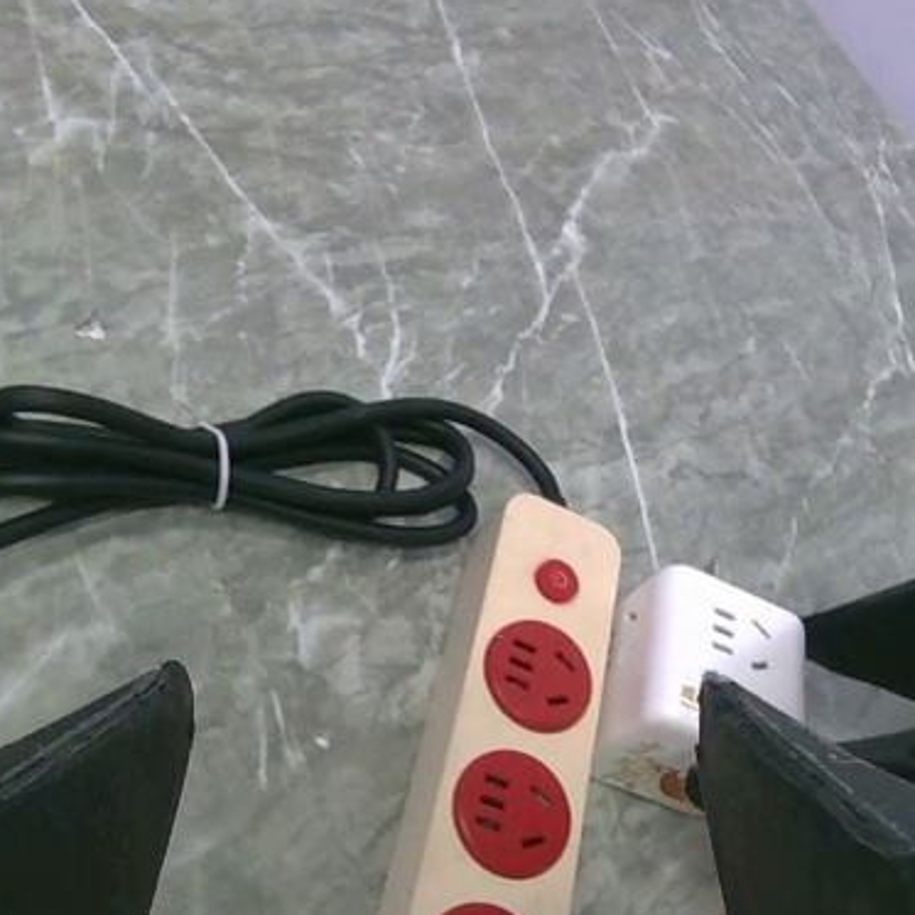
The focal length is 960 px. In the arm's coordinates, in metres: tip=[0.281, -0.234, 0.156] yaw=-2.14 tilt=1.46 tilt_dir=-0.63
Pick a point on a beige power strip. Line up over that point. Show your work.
Beige power strip: at (474, 908)
Going straight down, the gripper lands at: (239, 900)
Offset right in the picture ≈ 0.057 m
Offset up in the picture ≈ -0.003 m
Picture right, in the arm's axes = (cos(yaw), sin(yaw)) = (cos(-2.14), sin(-2.14)) = (-0.539, -0.842)
Picture up, in the arm's axes = (-sin(yaw), cos(yaw)) = (0.842, -0.539)
Move = offset right × picture right + offset up × picture up = 0.057 × (-0.539, -0.842) + (-0.003) × (0.842, -0.539) = (-0.033, -0.046) m
New position = tip + move = (0.281, -0.234) + (-0.033, -0.046) = (0.248, -0.280) m
Length of the move = √((-0.033)² + (-0.046)²) = 0.057 m
Already lined up (within 0.02 m)? 0.057 ≥ 0.02, so no
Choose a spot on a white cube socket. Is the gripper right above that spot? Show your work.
White cube socket: at (688, 626)
Going straight down, the gripper lands at: (239, 900)
Offset right in the picture ≈ 0.112 m
Offset up in the picture ≈ 0.081 m
Picture right, in the arm's axes = (cos(yaw), sin(yaw)) = (cos(-2.14), sin(-2.14)) = (-0.539, -0.842)
Picture up, in the arm's axes = (-sin(yaw), cos(yaw)) = (0.842, -0.539)
Move = offset right × picture right + offset up × picture up = 0.112 × (-0.539, -0.842) + 0.081 × (0.842, -0.539) = (0.008, -0.138) m
New position = tip + move = (0.281, -0.234) + (0.008, -0.138) = (0.289, -0.372) m
Length of the move = √(0.008² + (-0.138)²) = 0.138 m
Lined up (within 0.02 m)? 0.138 ≥ 0.02, so no
